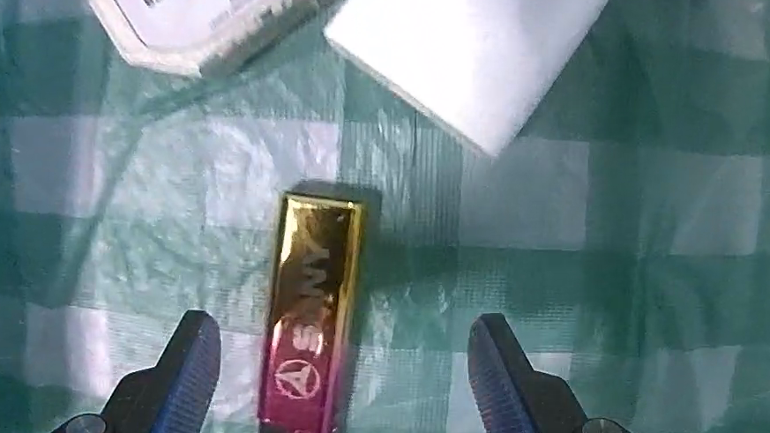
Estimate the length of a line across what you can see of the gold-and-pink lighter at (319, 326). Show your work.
Physical size ≈ 2.2 cm
Edge pixels: (267, 321), (350, 330)
Size in pixels = sqrt((350 - 267)^2 + (330 - 321)^2) = 83 px
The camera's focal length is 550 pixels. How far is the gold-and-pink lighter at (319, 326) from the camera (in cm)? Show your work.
Distance from the camera = focal length * physical size / size in pixels = 550 * 2.2 / 83 = 14.6 cm
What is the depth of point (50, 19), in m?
0.15
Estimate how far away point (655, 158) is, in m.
0.14
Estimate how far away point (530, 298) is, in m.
0.14
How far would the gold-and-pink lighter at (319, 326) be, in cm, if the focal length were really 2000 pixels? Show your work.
Distance from the camera = focal length * physical size / size in pixels = 2000 * 2.2 / 83 = 53.0 cm
